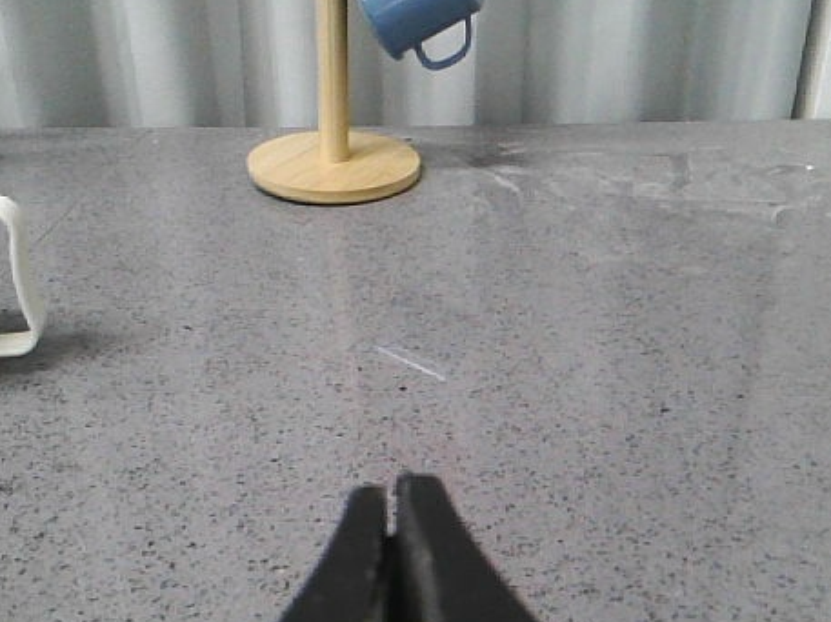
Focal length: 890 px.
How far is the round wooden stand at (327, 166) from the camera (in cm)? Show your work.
Actual span ≈ 12.3 cm
Endpoints: (248, 166), (419, 166)
Span in the image = 419 − 248 = 171 px
Distance from the camera = focal length × actual span ÷ span in the image = 890 × 12.3 ÷ 171 = 64.0 cm
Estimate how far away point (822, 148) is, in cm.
70.0
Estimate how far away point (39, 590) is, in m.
0.302
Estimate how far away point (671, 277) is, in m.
0.506
